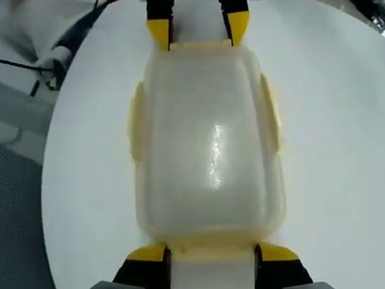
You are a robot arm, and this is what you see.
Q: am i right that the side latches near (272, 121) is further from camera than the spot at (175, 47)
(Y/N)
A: N
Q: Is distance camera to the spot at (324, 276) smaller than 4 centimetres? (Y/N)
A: N
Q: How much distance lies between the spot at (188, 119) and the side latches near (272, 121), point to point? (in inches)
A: 2.8 inches
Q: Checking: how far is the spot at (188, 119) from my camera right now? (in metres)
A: 0.145 metres
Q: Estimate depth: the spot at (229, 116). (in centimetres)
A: 14.2 centimetres
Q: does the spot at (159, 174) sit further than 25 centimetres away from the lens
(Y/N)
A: N
